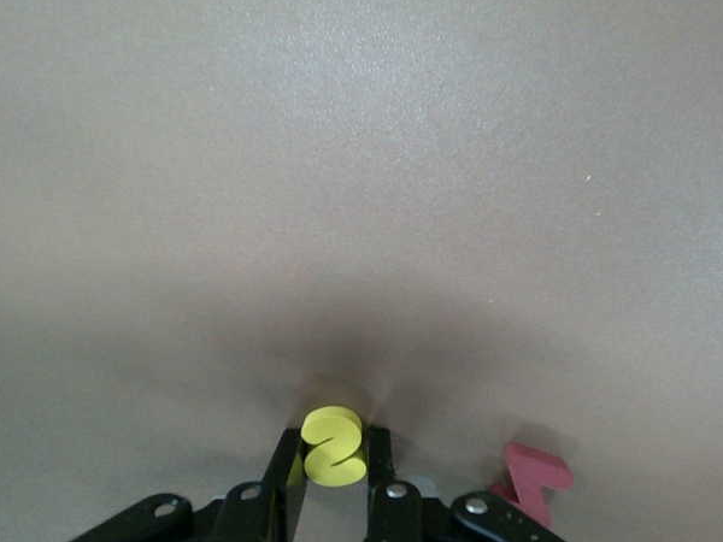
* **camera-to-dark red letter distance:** 0.150 meters
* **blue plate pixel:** not in this picture
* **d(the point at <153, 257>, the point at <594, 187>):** 0.140 meters
